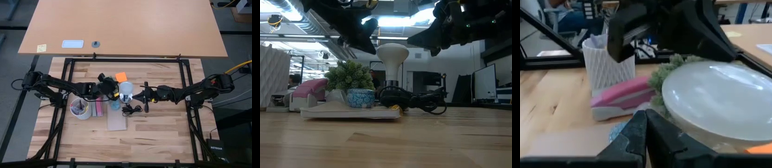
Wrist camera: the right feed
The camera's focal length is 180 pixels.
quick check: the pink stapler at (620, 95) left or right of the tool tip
Left, that's it.
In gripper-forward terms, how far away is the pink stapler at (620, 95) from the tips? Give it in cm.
Close to 21.8 cm.
